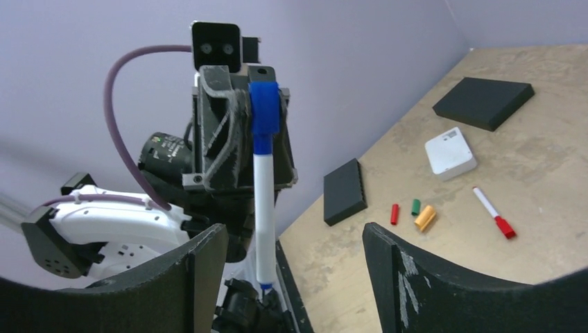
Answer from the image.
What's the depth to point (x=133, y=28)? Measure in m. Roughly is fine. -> Approximately 0.59m
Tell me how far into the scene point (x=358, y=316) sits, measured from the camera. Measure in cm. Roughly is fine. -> Approximately 48cm
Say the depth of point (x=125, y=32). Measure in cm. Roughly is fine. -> Approximately 59cm
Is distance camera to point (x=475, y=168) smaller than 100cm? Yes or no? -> Yes
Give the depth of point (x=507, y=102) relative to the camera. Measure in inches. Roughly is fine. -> Approximately 21in
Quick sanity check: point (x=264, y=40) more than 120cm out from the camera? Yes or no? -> No
